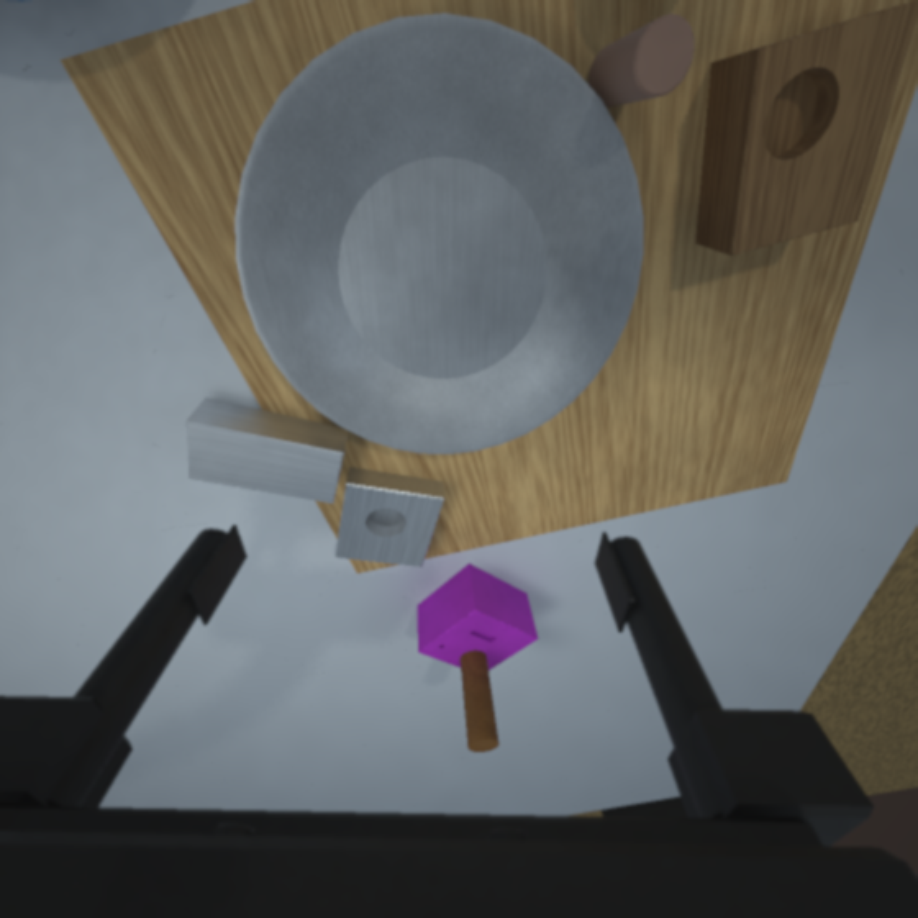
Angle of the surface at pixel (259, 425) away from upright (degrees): 0°
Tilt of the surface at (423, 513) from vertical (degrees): 90°
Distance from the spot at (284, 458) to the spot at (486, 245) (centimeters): 15.1 centimeters
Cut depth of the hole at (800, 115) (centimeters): 1.1 centimeters
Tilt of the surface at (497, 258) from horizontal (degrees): 0°
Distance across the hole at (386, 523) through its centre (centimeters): 2.7 centimeters
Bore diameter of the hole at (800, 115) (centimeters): 2.7 centimeters
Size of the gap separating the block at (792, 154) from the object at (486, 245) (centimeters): 3.6 centimeters
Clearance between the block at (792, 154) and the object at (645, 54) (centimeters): 3.1 centimeters
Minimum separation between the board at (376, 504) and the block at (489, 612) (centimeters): 4.2 centimeters
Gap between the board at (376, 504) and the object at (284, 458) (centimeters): 0.5 centimeters
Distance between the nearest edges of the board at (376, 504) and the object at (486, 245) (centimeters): 3.5 centimeters
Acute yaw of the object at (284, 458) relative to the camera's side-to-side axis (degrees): 18°
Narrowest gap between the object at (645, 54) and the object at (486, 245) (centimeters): 0.4 centimeters
